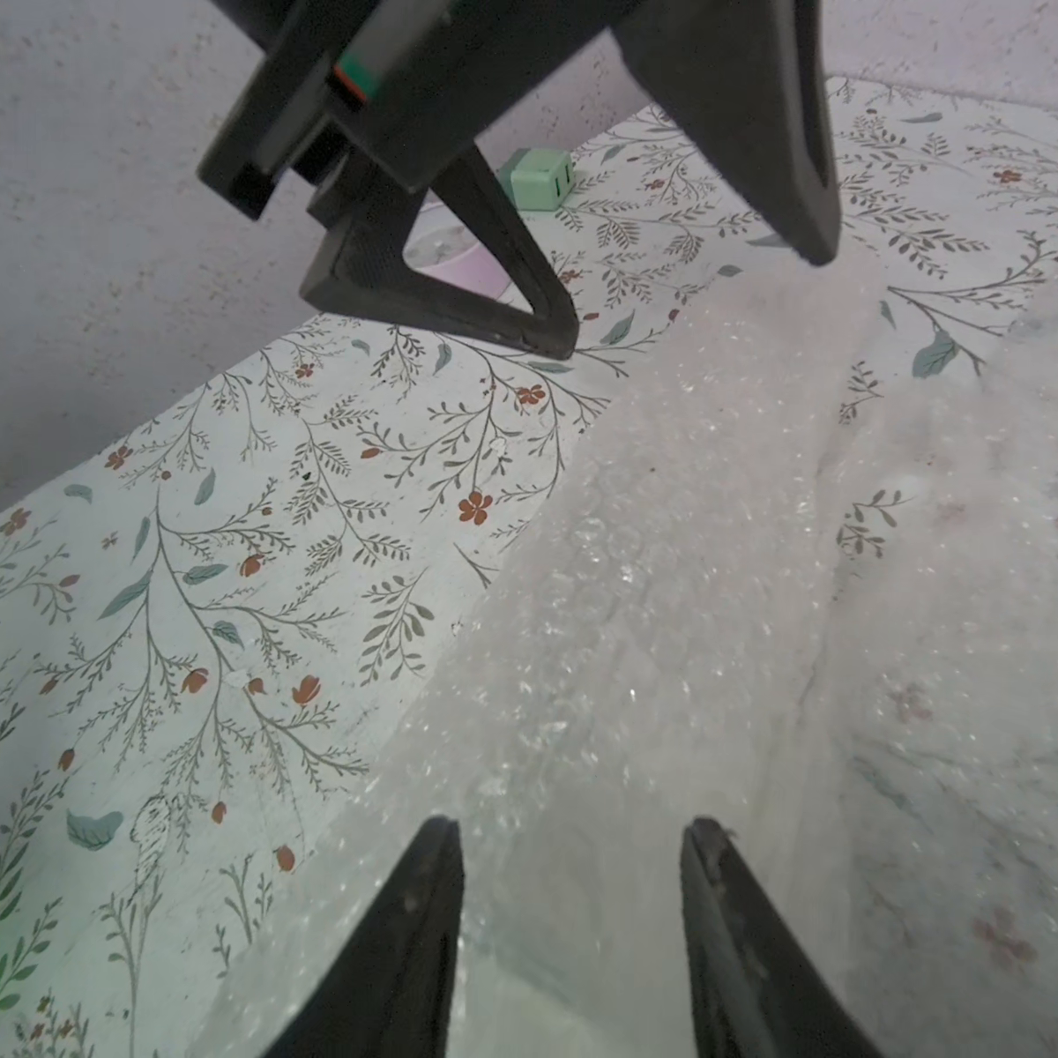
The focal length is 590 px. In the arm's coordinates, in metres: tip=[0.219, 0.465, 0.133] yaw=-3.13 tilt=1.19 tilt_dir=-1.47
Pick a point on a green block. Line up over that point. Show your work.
Green block: at (533, 174)
Spot straight below the gripper: (653, 956)
Gap right in the picture ≈ -0.045 m
Gap up in the picture ≈ 0.438 m
Picture right, in the arm's axes = (cos(yaw), sin(yaw)) = (cos(-3.13), sin(-3.13)) = (-1.000, -0.012)
Picture up, in the arm's axes = (-sin(yaw), cos(yaw)) = (0.012, -1.000)
Move = gap right * picture right + gap up * picture up = -0.045 * (-1.000, -0.012) + 0.438 * (0.012, -1.000) = (0.050, -0.437) m
Goal = tip + move = (0.219, 0.465) + (0.050, -0.437) = (0.269, 0.028) m
Length of the move = sqrt(0.050^2 + (-0.437)^2) = 0.440 m
Lined up to begin with (within 0.02 m)? 0.440 >= 0.02, so no
